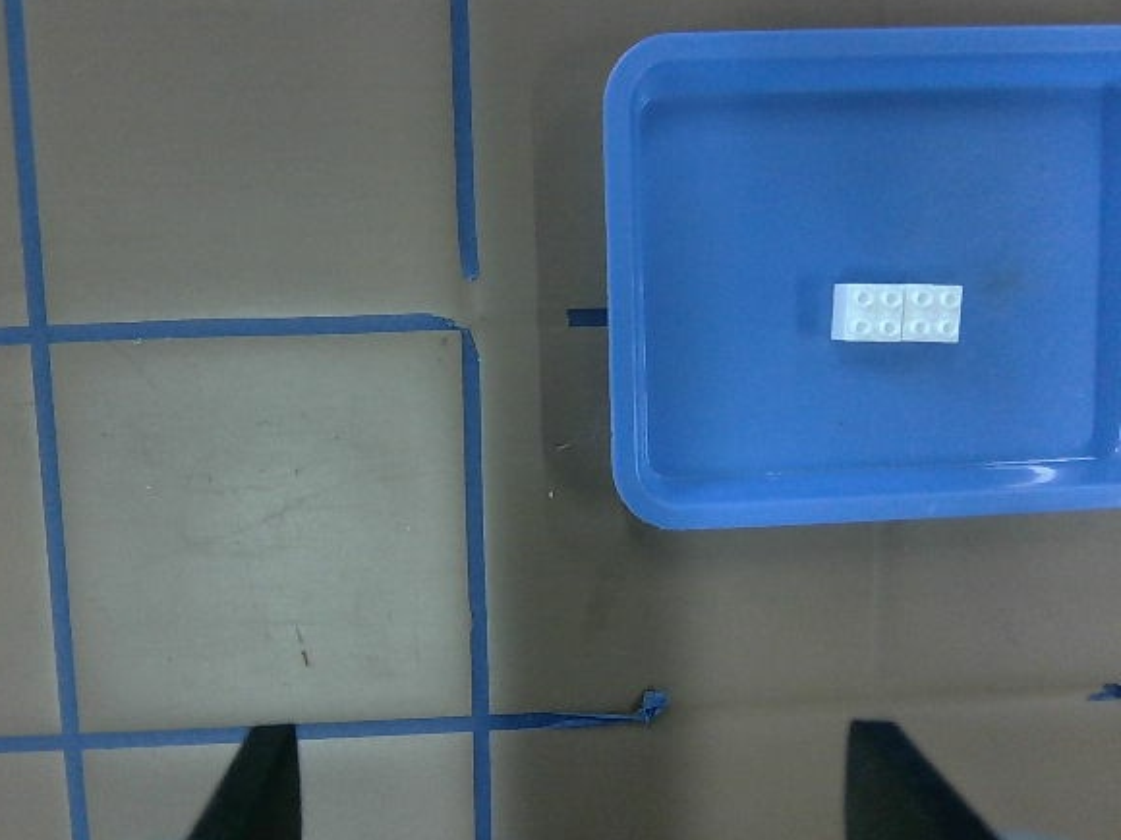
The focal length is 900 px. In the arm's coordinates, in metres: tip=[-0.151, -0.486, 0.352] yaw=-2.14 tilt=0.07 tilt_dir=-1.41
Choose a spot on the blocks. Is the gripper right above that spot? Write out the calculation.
Blocks: pixel (899, 311)
Spot straight below the gripper: (501, 470)
Offset right in the image ≈ 0.223 m
Offset up in the image ≈ 0.086 m
Image right, in the arm's axes = (cos(yaw), sin(yaw)) = (cos(-2.14), sin(-2.14)) = (-0.539, -0.842)
Image up, in the arm's axes = (-sin(yaw), cos(yaw)) = (0.842, -0.539)
Move = offset right × image right + offset up × image up = 0.223 × (-0.539, -0.842) + 0.086 × (0.842, -0.539) = (-0.048, -0.234) m
Target = tip + move = (-0.151, -0.486) + (-0.048, -0.234) = (-0.199, -0.720) m
Length of the move = √((-0.048)² + (-0.234)²) = 0.239 m
Lined up (within 0.02 m)? 0.239 ≥ 0.02, so no
